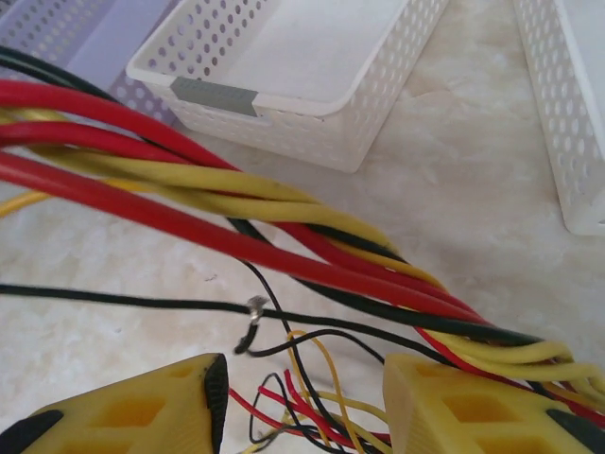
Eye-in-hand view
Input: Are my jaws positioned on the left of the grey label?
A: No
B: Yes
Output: A
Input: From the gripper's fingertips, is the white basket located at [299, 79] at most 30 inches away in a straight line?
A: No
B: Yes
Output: B
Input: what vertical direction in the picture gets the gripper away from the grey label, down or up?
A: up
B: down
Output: B
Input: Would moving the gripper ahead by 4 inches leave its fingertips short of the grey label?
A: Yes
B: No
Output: A
